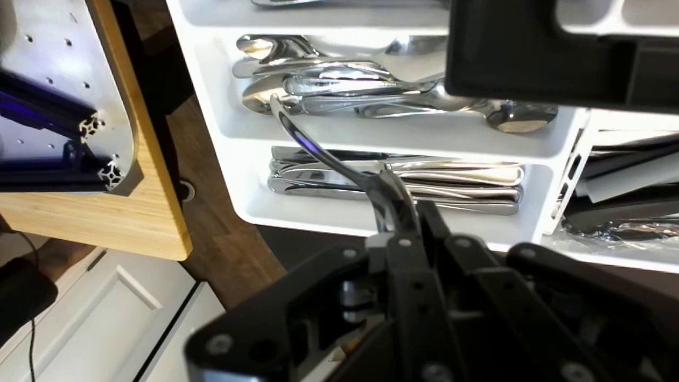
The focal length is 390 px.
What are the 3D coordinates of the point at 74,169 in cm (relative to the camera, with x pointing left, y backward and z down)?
(28.4, -42.5, -2.3)

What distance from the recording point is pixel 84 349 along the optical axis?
1543mm

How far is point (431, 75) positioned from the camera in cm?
28.0

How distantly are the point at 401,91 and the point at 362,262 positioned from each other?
0.220 meters

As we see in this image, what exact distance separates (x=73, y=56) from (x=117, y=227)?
0.240 meters

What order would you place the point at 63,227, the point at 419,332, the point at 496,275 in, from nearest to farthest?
the point at 419,332, the point at 496,275, the point at 63,227

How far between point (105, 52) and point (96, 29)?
0.064 ft

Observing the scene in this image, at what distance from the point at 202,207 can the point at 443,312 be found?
5.394 feet

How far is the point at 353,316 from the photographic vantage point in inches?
4.85

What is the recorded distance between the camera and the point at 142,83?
16.41 inches

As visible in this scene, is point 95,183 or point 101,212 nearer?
point 95,183

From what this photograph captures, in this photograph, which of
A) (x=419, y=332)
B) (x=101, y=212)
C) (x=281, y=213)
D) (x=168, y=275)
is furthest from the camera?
(x=168, y=275)

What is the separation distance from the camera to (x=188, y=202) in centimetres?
162.1

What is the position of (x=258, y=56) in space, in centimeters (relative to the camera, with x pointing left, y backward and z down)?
(6.5, -31.7, -10.8)

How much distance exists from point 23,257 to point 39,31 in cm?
109.5

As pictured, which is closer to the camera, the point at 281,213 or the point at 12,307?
the point at 281,213

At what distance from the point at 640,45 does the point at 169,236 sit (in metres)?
0.511

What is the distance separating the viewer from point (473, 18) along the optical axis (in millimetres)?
123

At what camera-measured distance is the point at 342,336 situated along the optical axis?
120 millimetres

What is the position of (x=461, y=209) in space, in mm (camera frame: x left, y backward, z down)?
(-114, -370, 18)

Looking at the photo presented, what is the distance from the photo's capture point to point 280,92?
0.329m

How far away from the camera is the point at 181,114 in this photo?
1353mm

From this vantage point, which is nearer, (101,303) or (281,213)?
(281,213)
